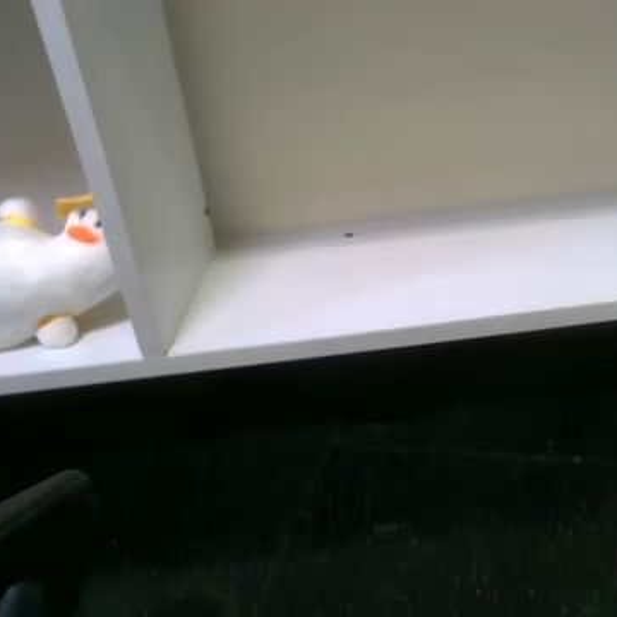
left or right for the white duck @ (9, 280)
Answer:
left
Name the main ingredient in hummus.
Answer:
Chickpeas
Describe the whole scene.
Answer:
A pale shelf with a vertical divider runs across the upper part of the photo. A white toy bird with an orange beak and a yellow hat sits in the left compartment, and the visible part of the right one is empty. Below the shelf is a dark, speckled area, with a dark object at the lower left edge.
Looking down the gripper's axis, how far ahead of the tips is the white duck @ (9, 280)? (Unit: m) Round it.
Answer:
0.21 m
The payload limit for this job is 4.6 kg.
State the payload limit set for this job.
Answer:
The payload limit for this job is 4.6 kg.
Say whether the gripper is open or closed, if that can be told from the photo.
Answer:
Can't tell from this view
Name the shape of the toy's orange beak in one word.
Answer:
Oval
